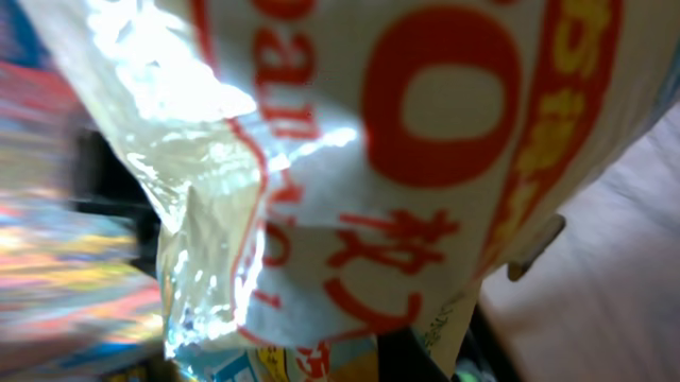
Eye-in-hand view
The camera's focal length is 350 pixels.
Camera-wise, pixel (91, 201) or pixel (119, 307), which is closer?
pixel (91, 201)

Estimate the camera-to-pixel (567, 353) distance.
25.2 centimeters

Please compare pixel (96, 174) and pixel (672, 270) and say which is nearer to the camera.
pixel (672, 270)

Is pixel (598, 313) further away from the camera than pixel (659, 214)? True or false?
true

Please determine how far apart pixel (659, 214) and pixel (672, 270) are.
3.0 centimeters

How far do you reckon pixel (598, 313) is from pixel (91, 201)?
36.8 centimeters

